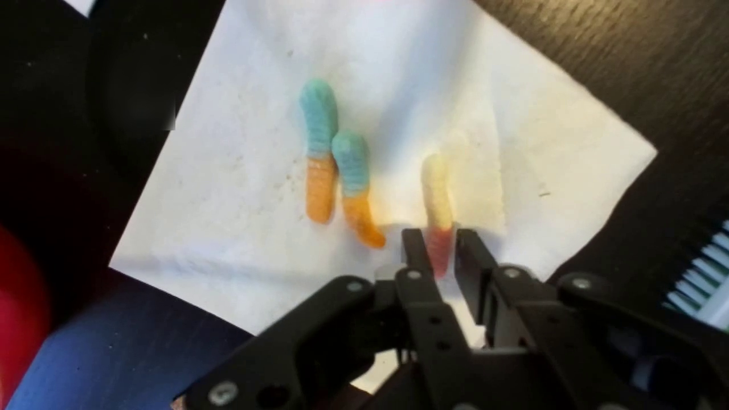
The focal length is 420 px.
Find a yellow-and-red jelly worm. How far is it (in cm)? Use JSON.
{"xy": [441, 222], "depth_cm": 17.3}
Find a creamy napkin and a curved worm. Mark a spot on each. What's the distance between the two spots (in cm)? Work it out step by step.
Creamy napkin: at (449, 90), depth ≈ 15.5 cm
Curved worm: at (317, 101), depth ≈ 15.3 cm
Gap across the image ≈ 4.9 cm
Depth gap = 15.5 − 15.3 = 0.2 cm
Distance = √(gap across the image² + depth gap²) = √(4.9² + 0.2²) = 4.9 cm
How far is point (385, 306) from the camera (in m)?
0.117
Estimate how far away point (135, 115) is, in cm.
15.9
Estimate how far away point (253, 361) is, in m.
0.090
